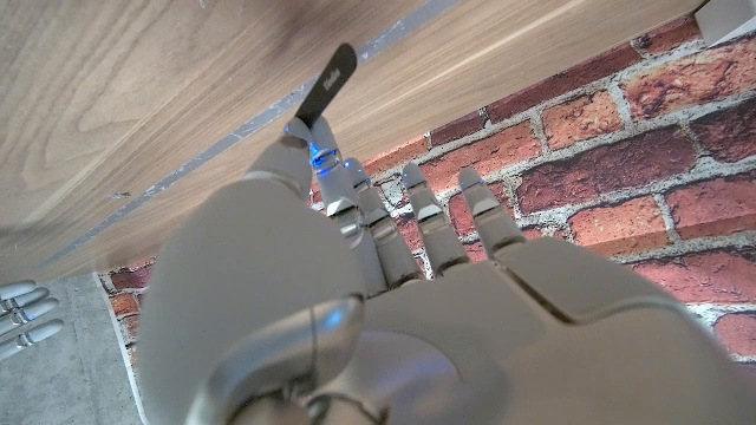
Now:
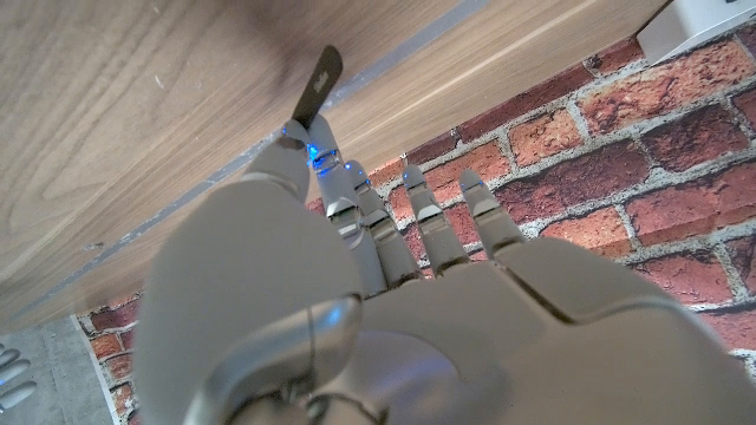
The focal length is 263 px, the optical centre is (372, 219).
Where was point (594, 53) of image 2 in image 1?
[644, 32]
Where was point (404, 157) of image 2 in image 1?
[428, 136]
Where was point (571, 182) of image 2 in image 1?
[606, 168]
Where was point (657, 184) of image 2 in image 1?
[704, 175]
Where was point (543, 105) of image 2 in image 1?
[582, 86]
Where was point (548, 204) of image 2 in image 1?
[580, 190]
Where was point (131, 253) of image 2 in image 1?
[154, 209]
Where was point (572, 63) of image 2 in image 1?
[618, 41]
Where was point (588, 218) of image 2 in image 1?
[623, 207]
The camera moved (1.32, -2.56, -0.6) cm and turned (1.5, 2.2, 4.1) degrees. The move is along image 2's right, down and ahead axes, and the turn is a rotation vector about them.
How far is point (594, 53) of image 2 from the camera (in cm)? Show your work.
In image 1: (644, 32)
Lens distortion: small, but non-square pixels can throw off triangulation
Depth by eye ≈ 36.0 cm
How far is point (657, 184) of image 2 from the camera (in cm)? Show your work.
In image 1: (704, 175)
Lens distortion: small
Corrected for the turn = (704, 175) rotated by (-1.5, -2.2, -4.1) degrees = (674, 162)
Shift in y = 162 − 184 = -22 px
Pixels from centre = 162 − 219 = -57 px
Depth = (focal length × move down − pixels from centre × move ahead) / shift = (263 × (-2.56) − (-57) × (-0.6)) / (-22) = (-673.28 − 34.2) / (-22) = -707.48 / (-22) = 32.2 cm
